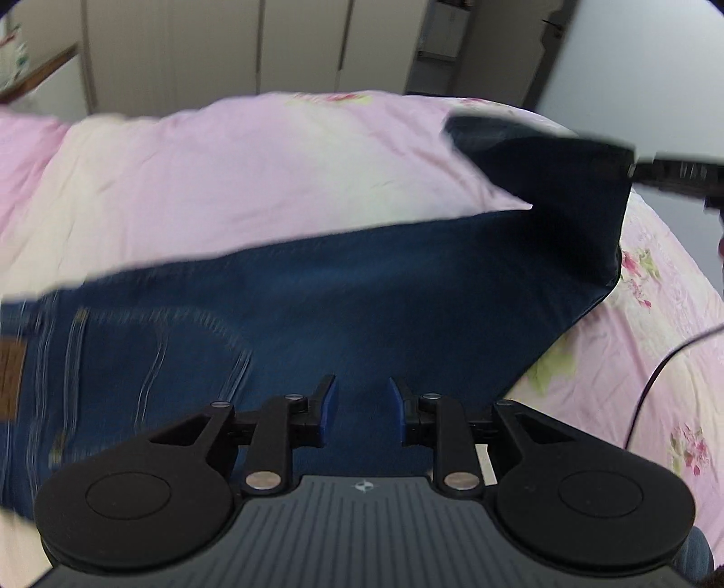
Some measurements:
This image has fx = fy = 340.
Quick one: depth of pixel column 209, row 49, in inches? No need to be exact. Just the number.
44
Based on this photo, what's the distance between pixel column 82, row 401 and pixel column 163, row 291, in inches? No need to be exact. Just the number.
5
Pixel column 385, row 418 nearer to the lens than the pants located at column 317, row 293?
Yes
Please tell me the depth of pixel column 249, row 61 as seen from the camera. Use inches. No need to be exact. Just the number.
49
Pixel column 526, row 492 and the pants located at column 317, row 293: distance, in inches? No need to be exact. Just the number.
10
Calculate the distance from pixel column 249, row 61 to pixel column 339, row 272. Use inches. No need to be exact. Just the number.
62
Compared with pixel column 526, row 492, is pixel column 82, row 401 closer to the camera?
No
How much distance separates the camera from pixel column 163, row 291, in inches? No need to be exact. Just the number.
11
